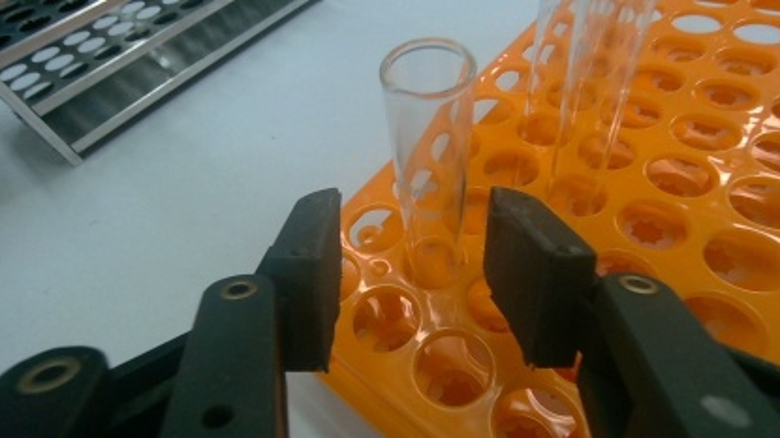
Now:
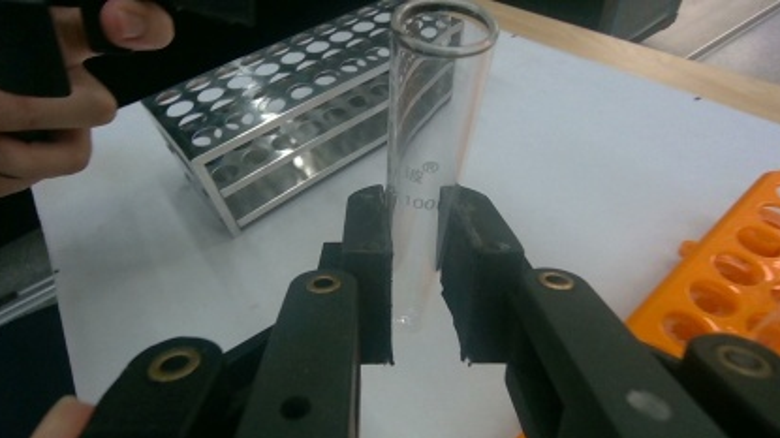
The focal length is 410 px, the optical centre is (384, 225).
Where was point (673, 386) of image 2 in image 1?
on the gripper
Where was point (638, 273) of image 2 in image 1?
hidden
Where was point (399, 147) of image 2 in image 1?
moved
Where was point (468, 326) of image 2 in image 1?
on the gripper
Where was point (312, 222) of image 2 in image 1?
[161, 135]
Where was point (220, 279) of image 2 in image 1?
[58, 206]
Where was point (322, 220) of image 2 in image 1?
[171, 132]
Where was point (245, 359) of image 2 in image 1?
on the gripper
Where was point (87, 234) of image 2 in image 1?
out of view
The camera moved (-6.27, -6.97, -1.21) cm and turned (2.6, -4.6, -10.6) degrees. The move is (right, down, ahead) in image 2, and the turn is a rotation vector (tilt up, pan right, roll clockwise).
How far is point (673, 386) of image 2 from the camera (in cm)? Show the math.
Match in image 1: it moves with the camera, so can't triangulate
Depth by eye: about 5.0 cm
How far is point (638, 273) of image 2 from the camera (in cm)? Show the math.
Match in image 1: hidden, so can't triangulate
Depth by eye: about 24.1 cm
